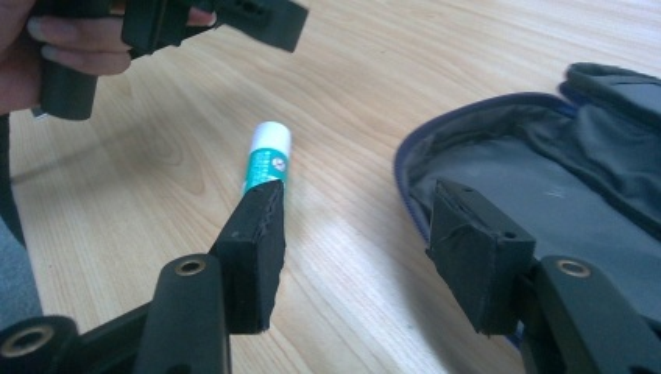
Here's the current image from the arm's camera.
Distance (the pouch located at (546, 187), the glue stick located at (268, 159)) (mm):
157
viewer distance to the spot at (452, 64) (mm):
295
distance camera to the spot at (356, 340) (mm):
152
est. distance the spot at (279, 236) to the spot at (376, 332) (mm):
89
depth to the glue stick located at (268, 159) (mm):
197
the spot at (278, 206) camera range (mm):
92
